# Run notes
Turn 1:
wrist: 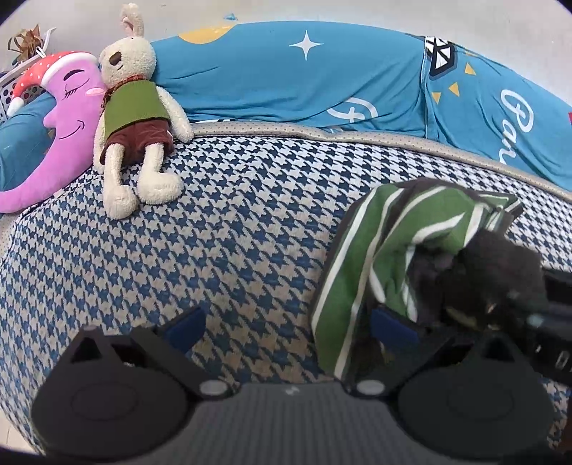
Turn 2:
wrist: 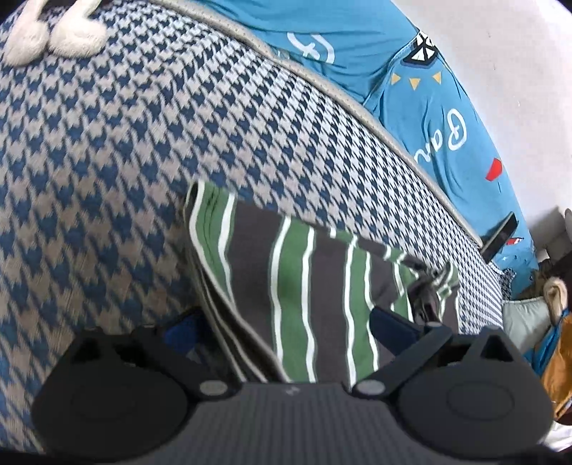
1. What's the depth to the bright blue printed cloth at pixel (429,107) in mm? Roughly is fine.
364
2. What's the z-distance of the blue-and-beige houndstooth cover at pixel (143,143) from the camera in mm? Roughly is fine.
157
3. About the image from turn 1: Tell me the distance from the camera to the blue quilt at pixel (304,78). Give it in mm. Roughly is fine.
346
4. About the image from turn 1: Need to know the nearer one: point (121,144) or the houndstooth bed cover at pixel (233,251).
houndstooth bed cover at pixel (233,251)
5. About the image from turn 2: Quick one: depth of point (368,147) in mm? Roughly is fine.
344
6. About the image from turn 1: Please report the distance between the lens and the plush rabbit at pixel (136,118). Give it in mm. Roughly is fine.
301
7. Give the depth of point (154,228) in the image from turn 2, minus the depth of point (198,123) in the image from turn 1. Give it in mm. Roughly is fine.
-241
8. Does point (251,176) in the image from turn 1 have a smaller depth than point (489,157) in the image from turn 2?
yes
